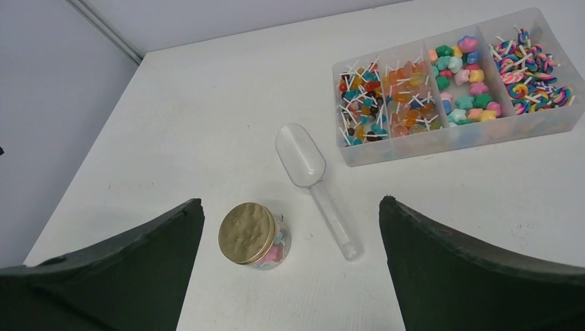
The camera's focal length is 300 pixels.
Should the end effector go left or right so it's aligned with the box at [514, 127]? right
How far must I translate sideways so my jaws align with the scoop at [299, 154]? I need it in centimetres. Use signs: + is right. 1.2
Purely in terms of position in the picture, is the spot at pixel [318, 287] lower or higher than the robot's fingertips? Lower.
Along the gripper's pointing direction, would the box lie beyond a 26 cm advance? No.
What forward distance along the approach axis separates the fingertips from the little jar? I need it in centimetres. 10.1
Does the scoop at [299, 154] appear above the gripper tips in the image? Yes.
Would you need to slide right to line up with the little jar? No.
